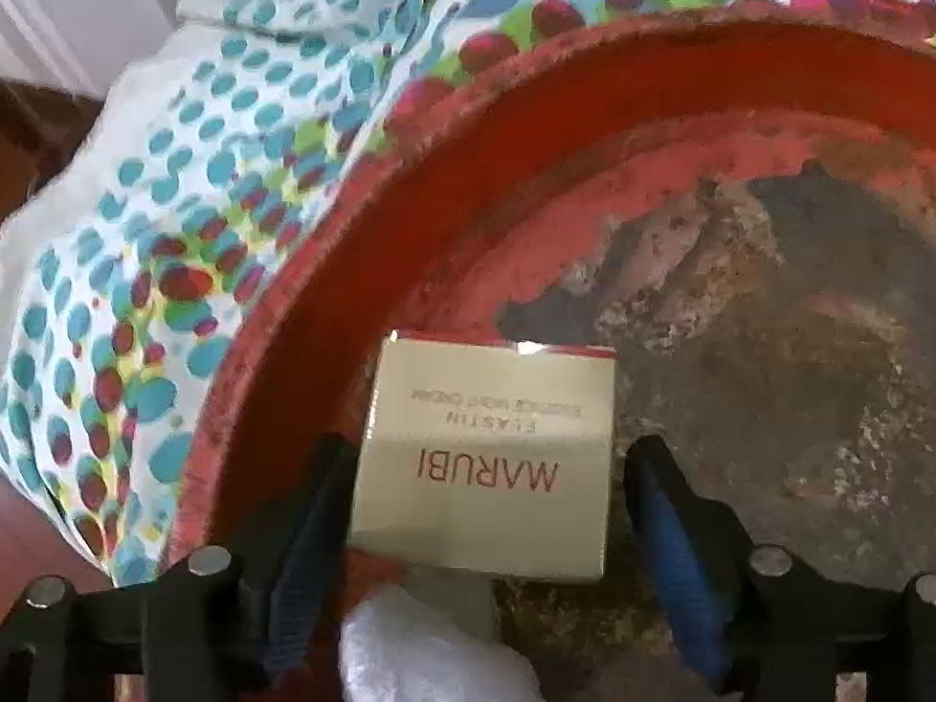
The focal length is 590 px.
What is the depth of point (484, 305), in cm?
16.1
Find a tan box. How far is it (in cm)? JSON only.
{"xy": [485, 454], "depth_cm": 9.9}
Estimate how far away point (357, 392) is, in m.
0.149
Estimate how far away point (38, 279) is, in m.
0.325
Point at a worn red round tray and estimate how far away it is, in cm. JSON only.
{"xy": [862, 285], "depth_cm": 15.3}
